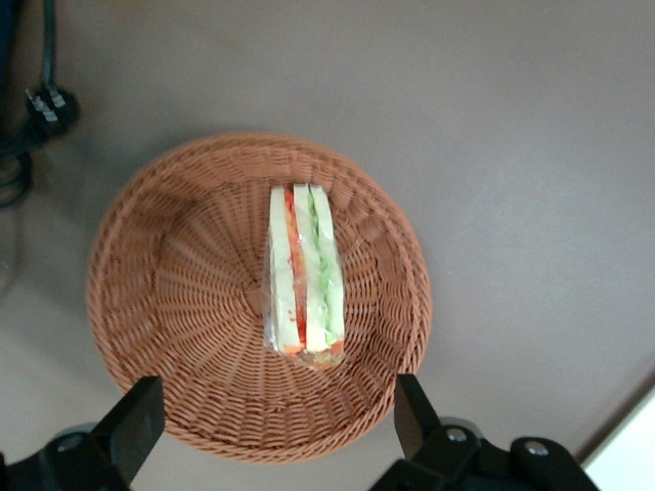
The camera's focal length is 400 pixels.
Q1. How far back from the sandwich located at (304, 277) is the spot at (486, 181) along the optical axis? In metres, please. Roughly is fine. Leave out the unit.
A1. 0.08

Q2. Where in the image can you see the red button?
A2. Not found

